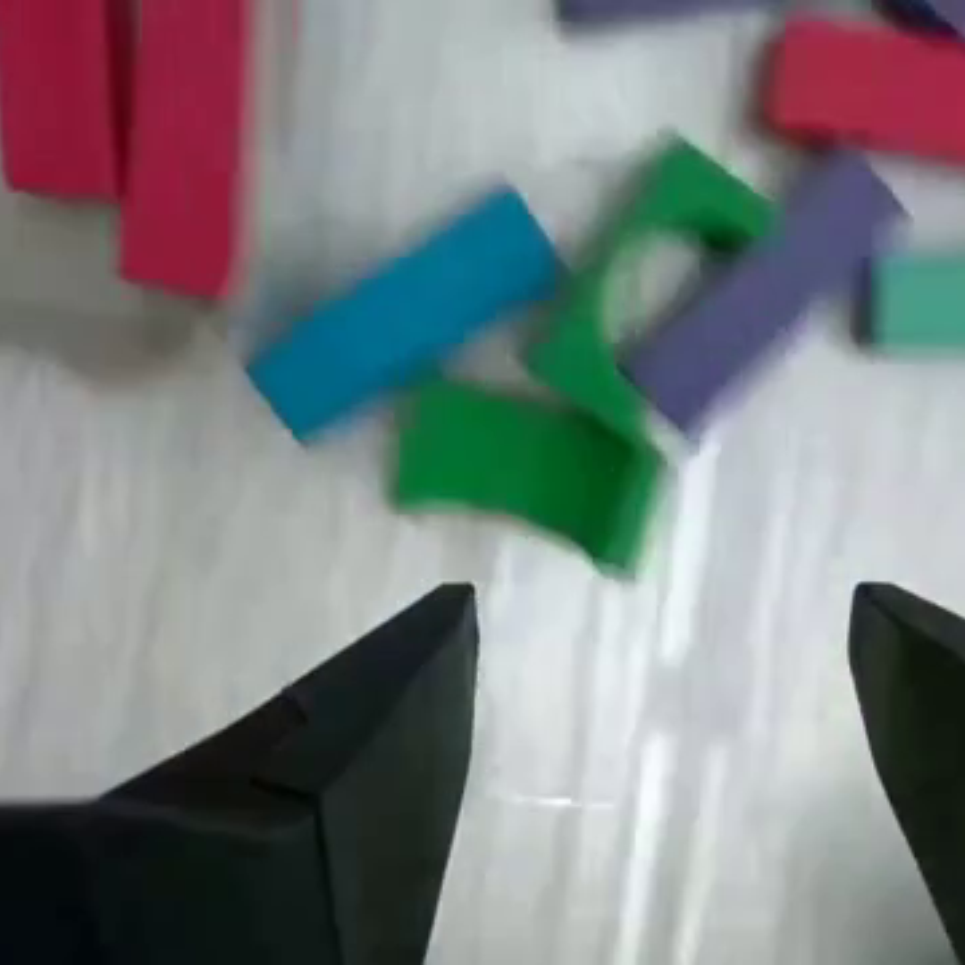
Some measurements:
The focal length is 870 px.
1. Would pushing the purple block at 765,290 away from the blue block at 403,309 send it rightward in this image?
Yes.
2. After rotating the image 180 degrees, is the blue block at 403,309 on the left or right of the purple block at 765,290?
Right.
